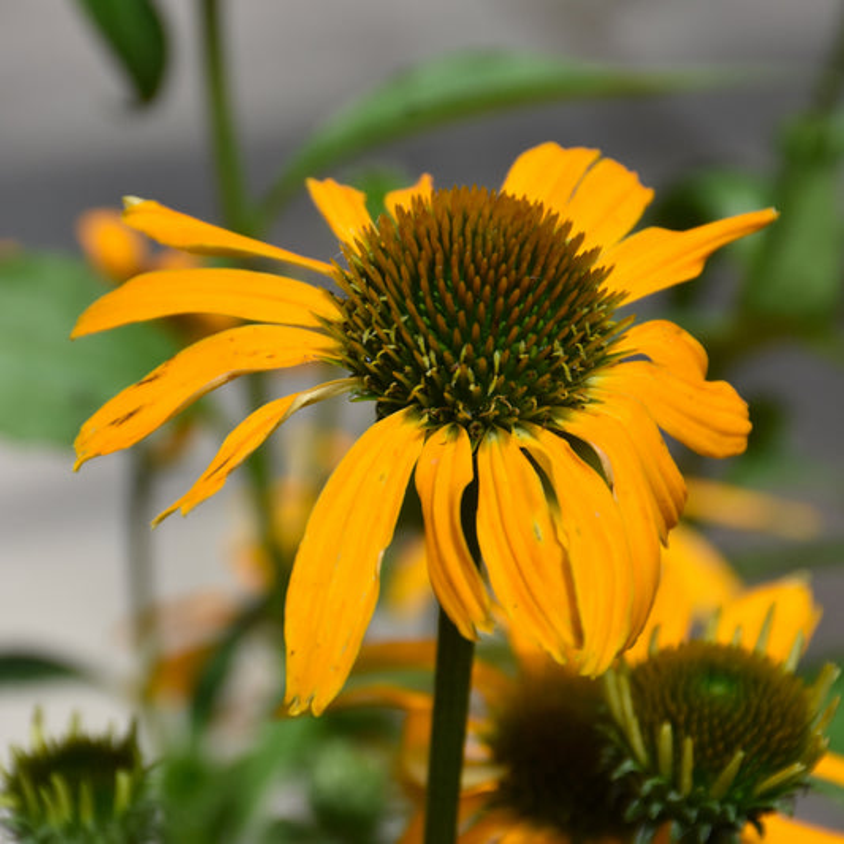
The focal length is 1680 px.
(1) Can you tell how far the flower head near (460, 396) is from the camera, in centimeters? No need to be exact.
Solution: 20 centimetres
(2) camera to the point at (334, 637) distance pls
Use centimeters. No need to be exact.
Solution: 17 centimetres
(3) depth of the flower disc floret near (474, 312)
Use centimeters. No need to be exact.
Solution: 21 centimetres
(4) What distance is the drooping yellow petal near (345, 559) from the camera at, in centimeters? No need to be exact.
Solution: 18 centimetres
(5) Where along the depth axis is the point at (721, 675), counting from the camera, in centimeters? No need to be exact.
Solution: 21 centimetres
